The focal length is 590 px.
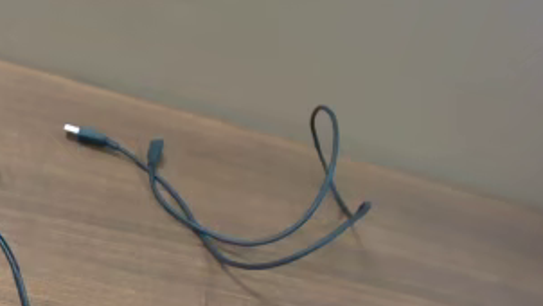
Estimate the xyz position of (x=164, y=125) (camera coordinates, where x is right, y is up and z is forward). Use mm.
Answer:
(-106, 27, 564)

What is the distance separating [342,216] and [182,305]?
0.731ft

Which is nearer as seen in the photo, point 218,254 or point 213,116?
point 218,254

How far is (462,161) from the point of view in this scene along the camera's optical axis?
2.380 ft

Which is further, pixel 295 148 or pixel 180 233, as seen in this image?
pixel 295 148

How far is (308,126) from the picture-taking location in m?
0.67

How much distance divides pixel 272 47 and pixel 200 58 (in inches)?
2.97

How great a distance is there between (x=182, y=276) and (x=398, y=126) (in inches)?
15.00

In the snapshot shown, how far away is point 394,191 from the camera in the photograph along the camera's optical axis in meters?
0.64

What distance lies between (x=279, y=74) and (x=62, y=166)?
27.8 cm

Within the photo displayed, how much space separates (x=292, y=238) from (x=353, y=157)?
0.729 ft

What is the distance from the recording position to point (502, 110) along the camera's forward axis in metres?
0.70

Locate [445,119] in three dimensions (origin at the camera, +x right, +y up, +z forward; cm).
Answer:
(18.8, 3.6, 69.5)

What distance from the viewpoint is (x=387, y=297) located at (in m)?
0.46

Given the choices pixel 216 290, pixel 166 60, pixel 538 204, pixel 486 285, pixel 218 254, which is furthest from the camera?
pixel 538 204

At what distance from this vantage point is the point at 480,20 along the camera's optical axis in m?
0.65

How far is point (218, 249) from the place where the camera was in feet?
1.40

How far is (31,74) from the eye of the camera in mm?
550

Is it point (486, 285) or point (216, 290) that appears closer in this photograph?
point (216, 290)

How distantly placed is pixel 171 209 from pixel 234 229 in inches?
2.04

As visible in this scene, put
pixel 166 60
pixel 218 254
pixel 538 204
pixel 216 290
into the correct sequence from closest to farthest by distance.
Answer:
pixel 216 290 → pixel 218 254 → pixel 166 60 → pixel 538 204

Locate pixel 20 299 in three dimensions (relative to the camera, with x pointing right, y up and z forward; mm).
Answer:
(-141, -83, 307)

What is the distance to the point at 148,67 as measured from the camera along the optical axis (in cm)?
60.6
